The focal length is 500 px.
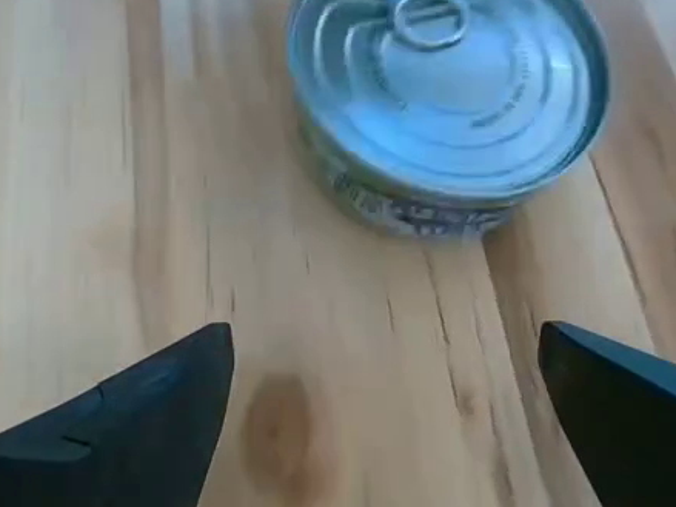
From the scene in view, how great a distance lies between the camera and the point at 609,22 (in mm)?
186

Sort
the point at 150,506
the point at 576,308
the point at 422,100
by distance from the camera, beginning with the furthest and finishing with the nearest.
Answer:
the point at 576,308
the point at 422,100
the point at 150,506

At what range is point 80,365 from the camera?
0.422 feet

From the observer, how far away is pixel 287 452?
0.13m

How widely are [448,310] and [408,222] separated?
2.8 centimetres

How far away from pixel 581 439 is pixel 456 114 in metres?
0.08

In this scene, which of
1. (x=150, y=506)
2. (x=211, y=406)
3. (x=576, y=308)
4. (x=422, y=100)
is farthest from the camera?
(x=576, y=308)

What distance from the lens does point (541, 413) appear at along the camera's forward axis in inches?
5.30

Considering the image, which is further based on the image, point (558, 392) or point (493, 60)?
point (493, 60)

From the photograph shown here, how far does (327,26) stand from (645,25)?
0.452 feet

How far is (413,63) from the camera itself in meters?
0.13

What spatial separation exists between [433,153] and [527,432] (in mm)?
78

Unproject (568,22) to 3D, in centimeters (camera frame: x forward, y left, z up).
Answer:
(13.3, -6.2, 6.2)

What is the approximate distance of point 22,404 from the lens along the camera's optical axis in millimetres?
124

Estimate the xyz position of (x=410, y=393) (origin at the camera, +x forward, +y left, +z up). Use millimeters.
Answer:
(133, -20, -38)

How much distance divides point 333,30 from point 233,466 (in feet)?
0.37

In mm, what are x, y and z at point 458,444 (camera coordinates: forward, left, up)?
(130, -32, -50)

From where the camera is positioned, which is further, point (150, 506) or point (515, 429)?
point (515, 429)

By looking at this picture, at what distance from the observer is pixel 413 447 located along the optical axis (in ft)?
0.42

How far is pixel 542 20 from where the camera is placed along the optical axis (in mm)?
132

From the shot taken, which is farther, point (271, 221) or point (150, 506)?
point (271, 221)

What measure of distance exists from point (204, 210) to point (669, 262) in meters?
0.14

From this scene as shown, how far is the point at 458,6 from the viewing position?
12.9cm
